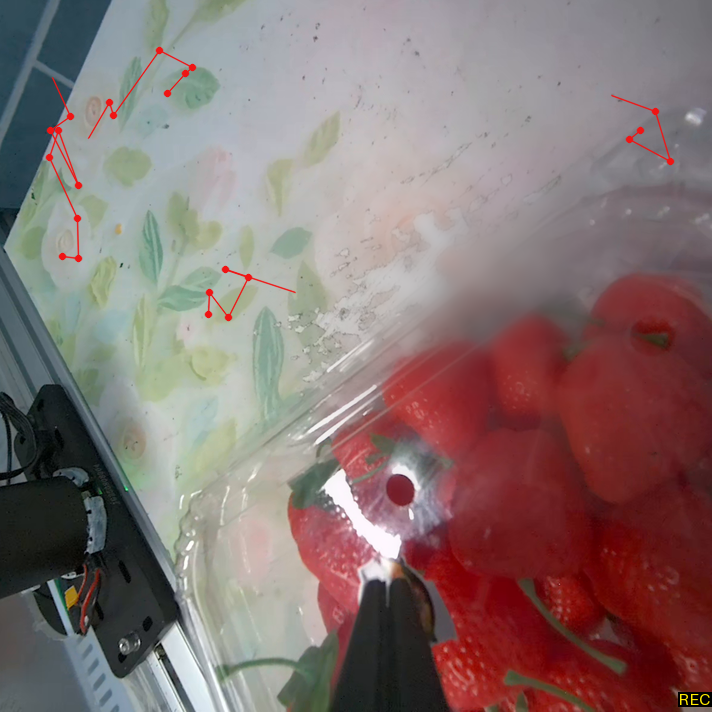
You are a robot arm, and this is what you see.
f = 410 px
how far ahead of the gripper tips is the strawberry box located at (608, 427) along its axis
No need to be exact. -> 0.03 m
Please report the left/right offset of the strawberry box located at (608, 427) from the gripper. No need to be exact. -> right: 0.06 m
